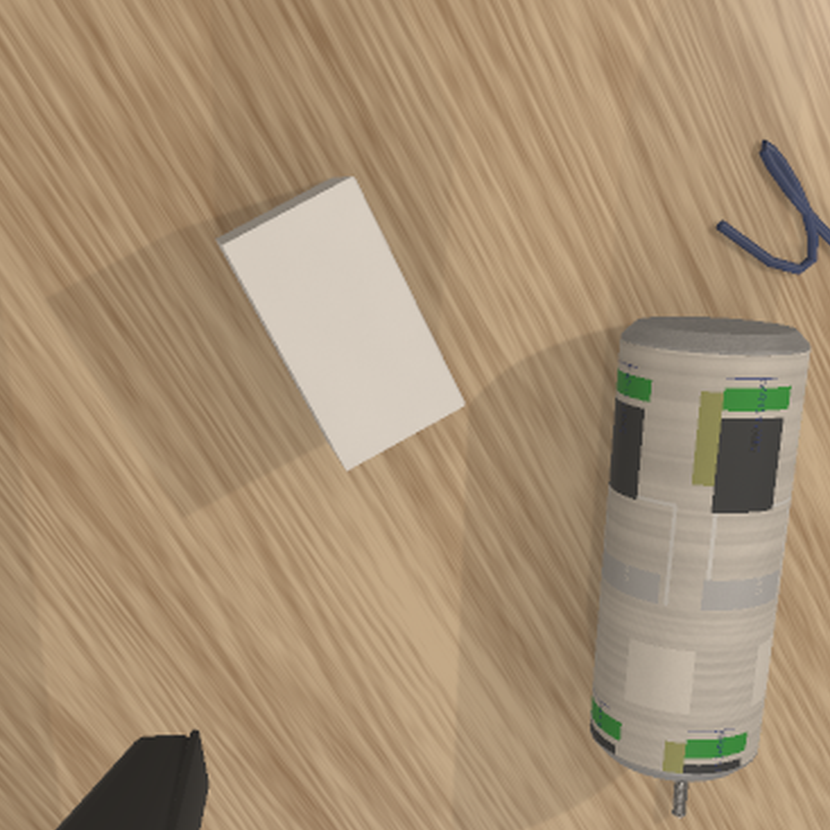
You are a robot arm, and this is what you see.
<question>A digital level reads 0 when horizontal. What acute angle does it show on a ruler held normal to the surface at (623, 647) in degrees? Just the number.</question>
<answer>21</answer>
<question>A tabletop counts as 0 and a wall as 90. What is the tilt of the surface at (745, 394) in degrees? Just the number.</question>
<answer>7</answer>
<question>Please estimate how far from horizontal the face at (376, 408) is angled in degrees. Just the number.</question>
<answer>0</answer>
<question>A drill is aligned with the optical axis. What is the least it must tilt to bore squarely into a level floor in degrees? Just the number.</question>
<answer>17</answer>
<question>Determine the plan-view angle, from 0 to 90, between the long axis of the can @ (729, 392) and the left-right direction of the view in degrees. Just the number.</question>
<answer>88</answer>
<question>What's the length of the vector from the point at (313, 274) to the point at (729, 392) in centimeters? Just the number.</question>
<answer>11</answer>
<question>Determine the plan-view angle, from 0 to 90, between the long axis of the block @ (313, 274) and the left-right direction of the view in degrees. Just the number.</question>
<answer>63</answer>
